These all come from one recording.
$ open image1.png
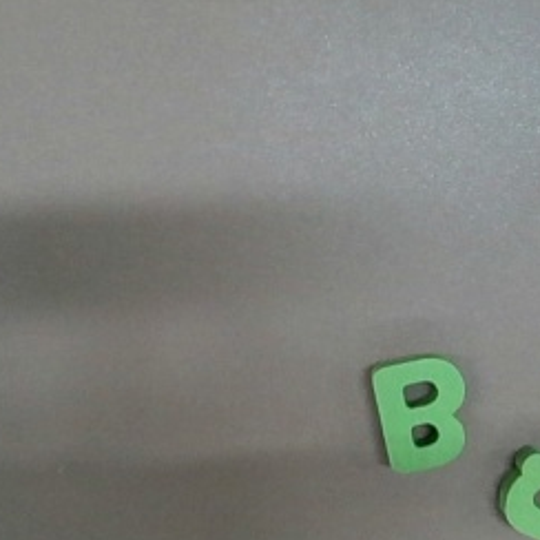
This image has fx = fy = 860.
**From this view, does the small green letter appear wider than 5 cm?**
nope

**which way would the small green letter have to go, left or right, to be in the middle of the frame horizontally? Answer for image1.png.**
left

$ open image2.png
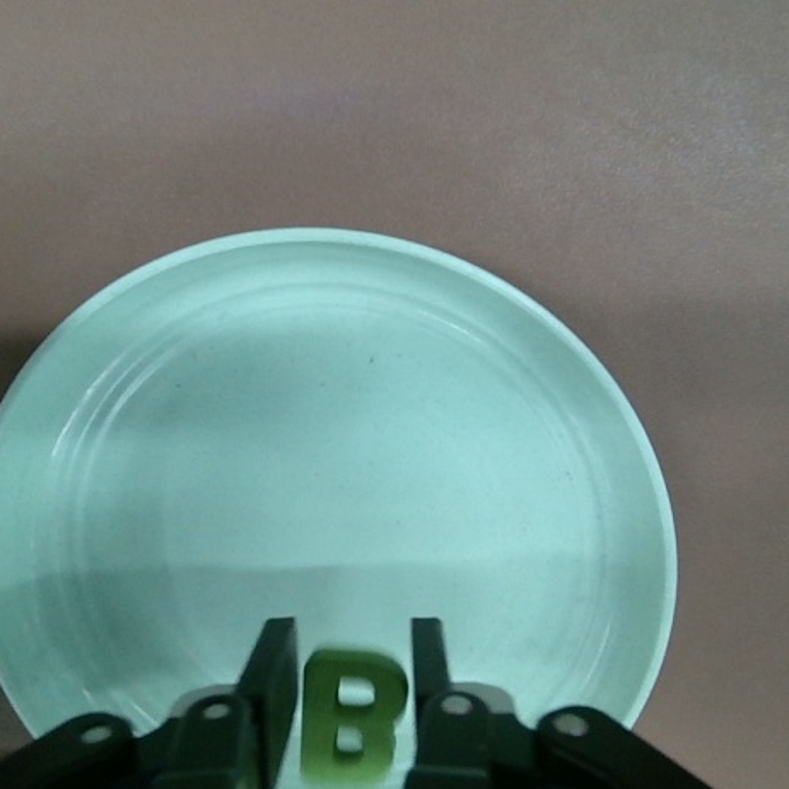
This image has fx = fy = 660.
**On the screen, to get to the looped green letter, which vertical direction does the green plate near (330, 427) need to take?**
down

